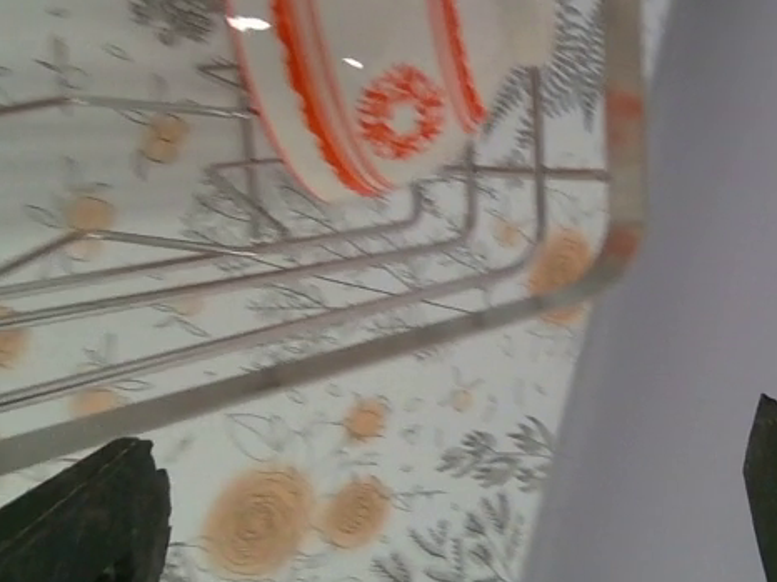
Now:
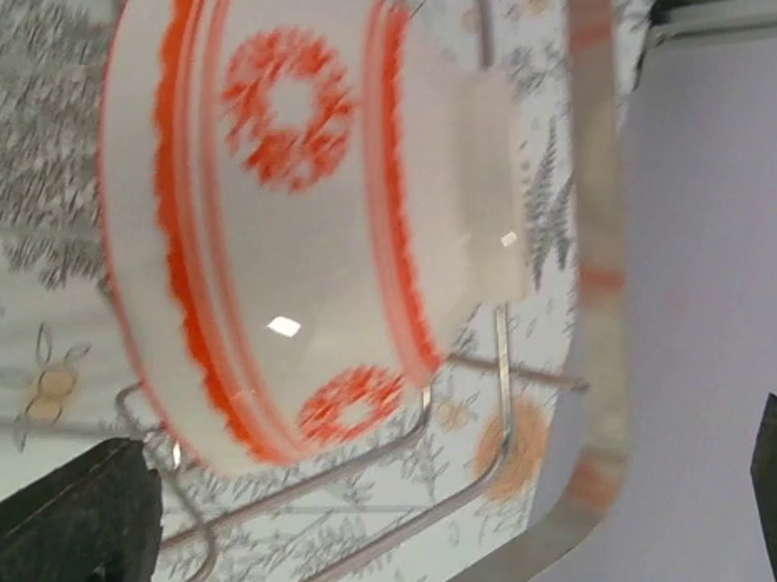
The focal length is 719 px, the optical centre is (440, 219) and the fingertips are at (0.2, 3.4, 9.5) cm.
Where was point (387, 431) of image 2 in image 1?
[441, 223]
